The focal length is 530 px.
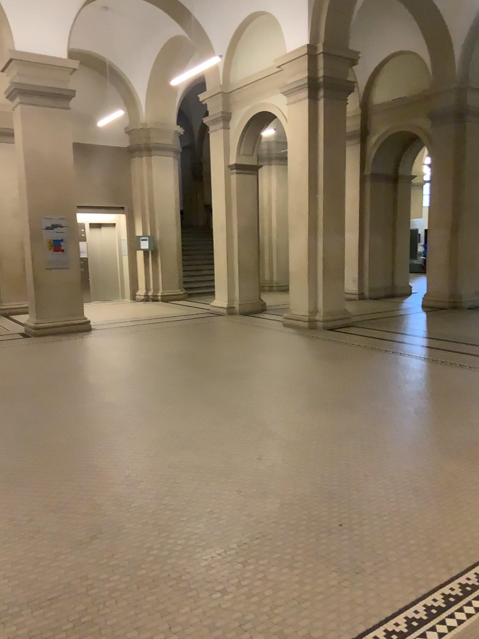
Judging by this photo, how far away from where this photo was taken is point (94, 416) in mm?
4707

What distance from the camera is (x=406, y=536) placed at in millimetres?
2752

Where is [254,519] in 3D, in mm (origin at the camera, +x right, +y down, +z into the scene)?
(89, 1155, 2959)

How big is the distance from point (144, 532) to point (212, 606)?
0.71 m

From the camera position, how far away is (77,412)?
191 inches

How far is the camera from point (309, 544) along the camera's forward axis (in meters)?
2.70

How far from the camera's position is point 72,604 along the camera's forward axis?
2.30m

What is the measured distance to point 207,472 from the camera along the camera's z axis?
11.8ft

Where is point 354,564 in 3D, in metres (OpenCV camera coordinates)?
(0.55, 1.20, 2.53)

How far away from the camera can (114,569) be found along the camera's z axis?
2.53 metres

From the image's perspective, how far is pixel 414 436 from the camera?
4.11 m

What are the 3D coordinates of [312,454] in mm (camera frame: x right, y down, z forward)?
(531, 1026, 3832)

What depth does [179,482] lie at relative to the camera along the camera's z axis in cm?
344

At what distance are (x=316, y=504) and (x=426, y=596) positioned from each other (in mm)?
906

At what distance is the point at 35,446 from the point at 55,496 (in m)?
0.92
